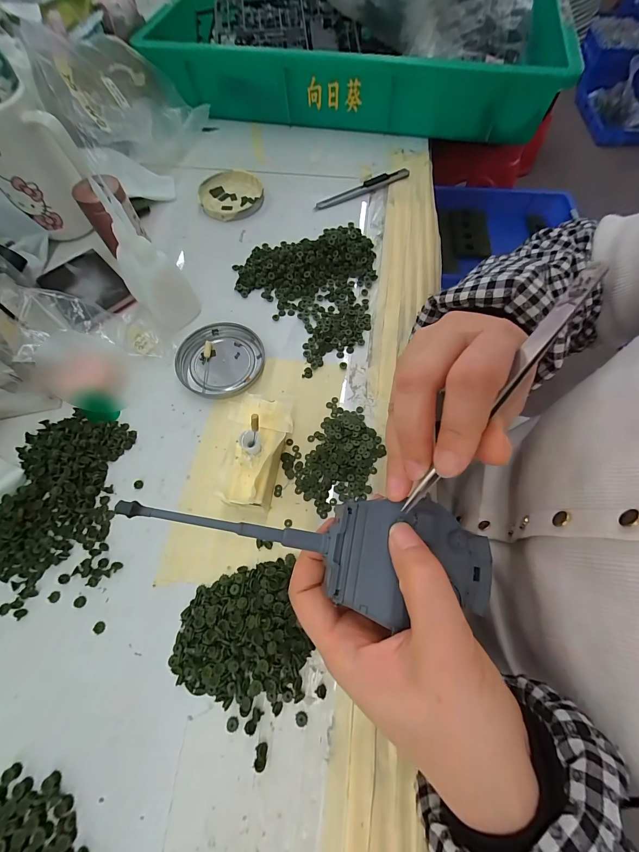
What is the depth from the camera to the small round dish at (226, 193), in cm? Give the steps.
Edges: (197, 195), (263, 195)
Real span across the line of sight ≈ 8.1 cm
Span in pixels = 263 − 197 = 66 px
Focal length ≈ 320 px
Distance from the camera = focal length × real span / span in pixels = 320 × 8.1 / 66 = 39.3 cm
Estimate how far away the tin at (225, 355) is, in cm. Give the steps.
Edges: (174, 360), (265, 360)
Real span across the line of sight ≈ 8.5 cm
Span in pixels = 265 − 174 = 91 px
Distance from the camera = focal length × real span / span in pixels = 320 × 8.5 / 91 = 29.9 cm
